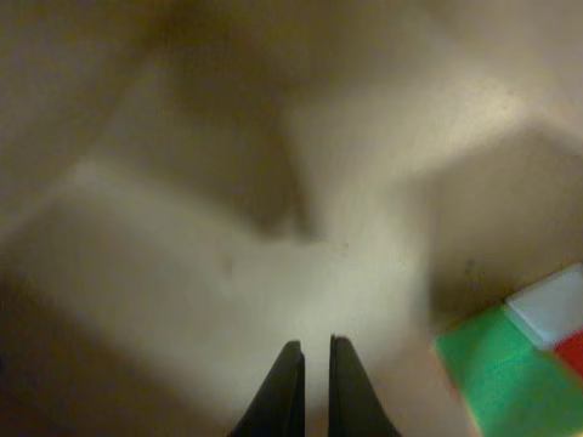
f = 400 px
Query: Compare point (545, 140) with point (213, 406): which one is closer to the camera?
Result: From the camera's viewpoint, the closer of point (545, 140) and point (213, 406) is point (545, 140).
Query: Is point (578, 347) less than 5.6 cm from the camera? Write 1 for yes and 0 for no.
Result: 0
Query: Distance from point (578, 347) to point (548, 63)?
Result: The segment joining point (548, 63) and point (578, 347) has a length of 7.5 cm.
